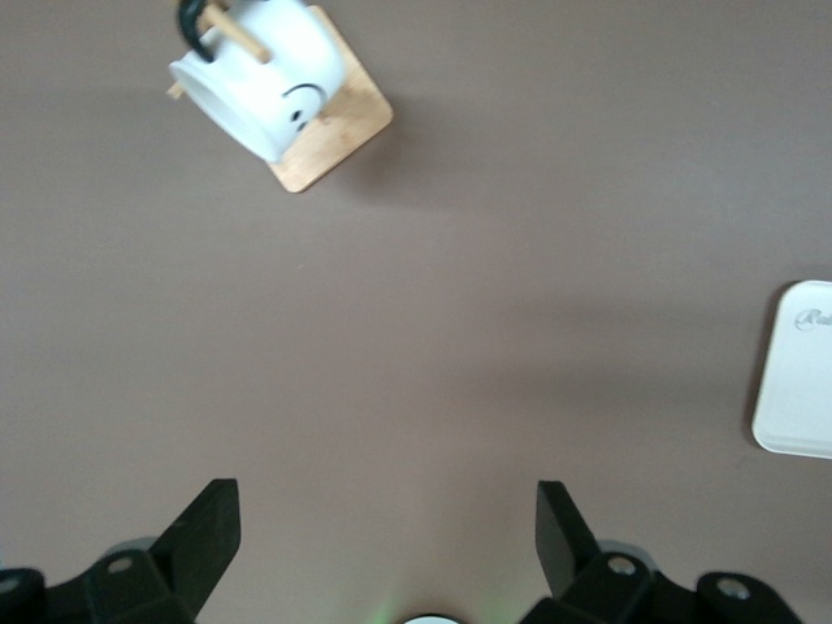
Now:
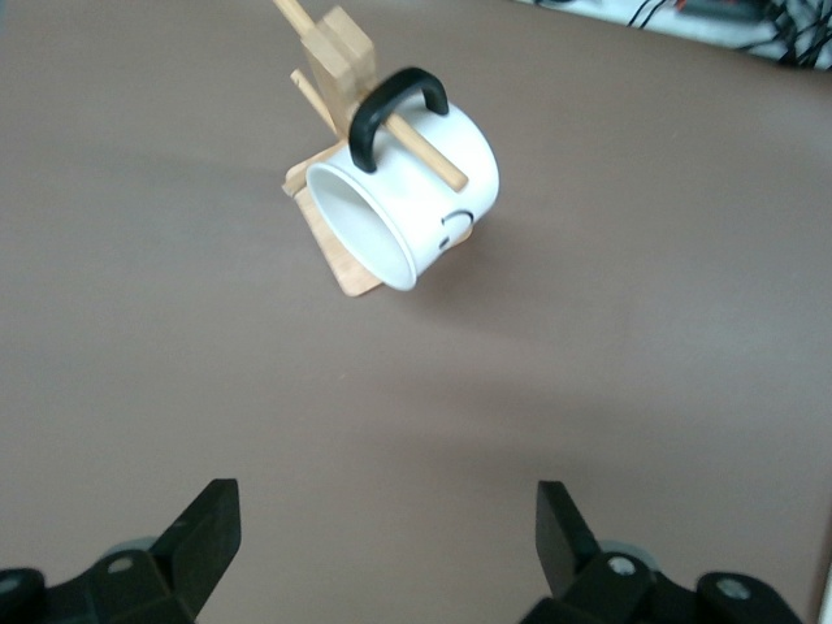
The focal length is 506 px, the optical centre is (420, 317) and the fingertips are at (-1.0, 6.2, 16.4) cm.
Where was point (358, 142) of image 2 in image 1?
[188, 36]
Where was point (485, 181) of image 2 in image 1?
[322, 54]
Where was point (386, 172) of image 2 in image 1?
[222, 59]
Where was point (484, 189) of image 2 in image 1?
[323, 62]
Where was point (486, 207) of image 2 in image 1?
[334, 79]
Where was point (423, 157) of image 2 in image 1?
[234, 39]
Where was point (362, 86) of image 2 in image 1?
out of view
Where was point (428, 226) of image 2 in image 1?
[274, 104]
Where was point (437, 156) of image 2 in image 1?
[244, 33]
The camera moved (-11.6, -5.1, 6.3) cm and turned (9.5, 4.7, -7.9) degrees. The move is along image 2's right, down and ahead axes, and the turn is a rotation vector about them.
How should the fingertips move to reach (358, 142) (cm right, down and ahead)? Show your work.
In image 1: (188, 36)
Lens distortion: small
Without the rotation = (188, 36) rotated by (-9.5, -4.7, 7.9) degrees = (191, 99)
Disparity in x = 191 − 358 = -167 px
Pixels from centre = 191 − 420 = -229 px
Depth = (focal length × move right − pixels from centre × move ahead) / disparity = (506 × (-11.6) − (-229) × 6.3) / (-167) = (-5869.6 − (-1442.7)) / (-167) = -4426.9 / (-167) = 26.5 cm
Right of the camera = (x − centre x) × depth / focal length = (358 − 420) × 26.5 / 506 = -3.2 cm
Down from the camera = (y − centre y) × depth / focal length = (142 − 317) × 26.5 / 506 = -9.2 cm
Offset = (right, down, depth) − fingertips = (-3.2, -9.2, 26.5) − (-1.0, 6.2, 16.4) = (-2.2, -15.4, 10.1) cm
Between the fingers? no
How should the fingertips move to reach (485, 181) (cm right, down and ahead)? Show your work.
In image 1: (322, 54)
Lens distortion: small
Without the rotation = (322, 54) rotated by (-9.5, -4.7, 7.9) degrees = (316, 137)
Disparity in x = 316 − 485 = -169 px
Pixels from centre = 316 − 420 = -104 px
Depth = (focal length × move right − pixels from centre × move ahead) / disparity = (506 × (-11.6) − (-104) × 6.3) / (-169) = (-5869.6 − (-655.2)) / (-169) = -5214.4 / (-169) = 30.9 cm
Right of the camera = (x − centre x) × depth / focal length = (485 − 420) × 30.9 / 506 = 4.0 cm
Down from the camera = (y − centre y) × depth / focal length = (181 − 317) × 30.9 / 506 = -8.3 cm
Offset = (right, down, depth) − fingertips = (4.0, -8.3, 30.9) − (-1.0, 6.2, 16.4) = (5.0, -14.5, 14.5) cm
Between the fingers? no
